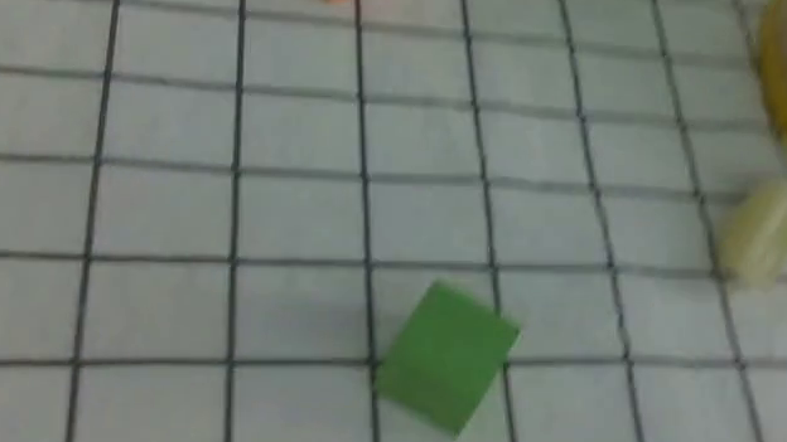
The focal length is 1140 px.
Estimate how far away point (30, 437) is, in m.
0.337
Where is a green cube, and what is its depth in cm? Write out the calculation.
Location: (447, 357)
Edge pixels: (413, 411), (478, 303)
Span in pixels = sqrt((478 - 413)^2 + (411 - 303)^2) = 126 px
Actual span: about 4.1 cm
Distance = focal length * actual span / span in pixels = 1140 * 4.1 / 126 = 37.1 cm
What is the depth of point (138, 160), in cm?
37.9
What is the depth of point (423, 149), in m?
0.404
